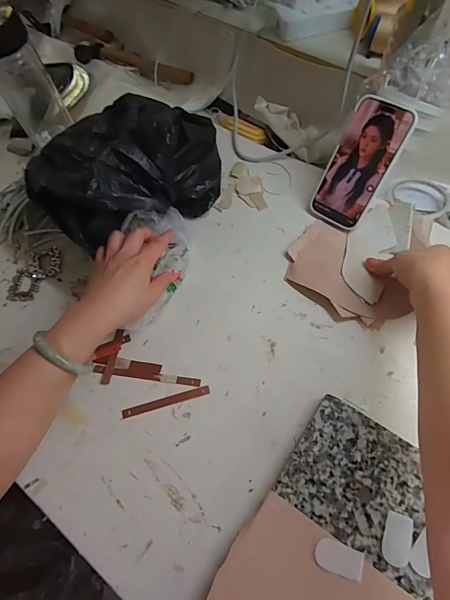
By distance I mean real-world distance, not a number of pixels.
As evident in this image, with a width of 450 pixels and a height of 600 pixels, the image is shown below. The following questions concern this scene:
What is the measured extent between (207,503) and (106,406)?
0.541ft

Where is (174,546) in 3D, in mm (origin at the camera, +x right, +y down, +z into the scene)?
(-53, 257, 372)

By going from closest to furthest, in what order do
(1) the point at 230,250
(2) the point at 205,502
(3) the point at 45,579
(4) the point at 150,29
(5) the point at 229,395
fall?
(2) the point at 205,502 < (5) the point at 229,395 < (1) the point at 230,250 < (4) the point at 150,29 < (3) the point at 45,579

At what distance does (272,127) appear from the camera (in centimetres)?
65.2

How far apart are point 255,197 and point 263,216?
3.9cm

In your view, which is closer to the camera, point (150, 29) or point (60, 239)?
point (60, 239)

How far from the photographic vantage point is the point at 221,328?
1.572 feet

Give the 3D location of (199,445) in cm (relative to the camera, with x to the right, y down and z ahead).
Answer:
(-3.0, 17.0, 41.6)

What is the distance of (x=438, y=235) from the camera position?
1.642 ft

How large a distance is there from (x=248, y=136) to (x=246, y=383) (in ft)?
1.497

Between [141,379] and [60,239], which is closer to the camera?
[141,379]

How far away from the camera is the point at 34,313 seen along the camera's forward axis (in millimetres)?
511

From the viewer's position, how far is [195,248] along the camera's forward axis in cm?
52.7

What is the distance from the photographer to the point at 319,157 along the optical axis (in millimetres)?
636

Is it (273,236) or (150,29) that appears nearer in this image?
(273,236)

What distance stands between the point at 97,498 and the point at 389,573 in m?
0.303

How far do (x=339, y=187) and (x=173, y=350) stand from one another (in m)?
0.331

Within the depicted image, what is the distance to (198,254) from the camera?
1.721 ft

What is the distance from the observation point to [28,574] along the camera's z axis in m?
0.935

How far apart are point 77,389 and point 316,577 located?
32.8cm

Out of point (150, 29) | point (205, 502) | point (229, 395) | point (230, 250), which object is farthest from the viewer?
point (150, 29)

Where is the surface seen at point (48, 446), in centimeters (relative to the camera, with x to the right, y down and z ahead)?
(-20.9, 17.4, 42.2)

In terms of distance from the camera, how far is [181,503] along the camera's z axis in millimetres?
389
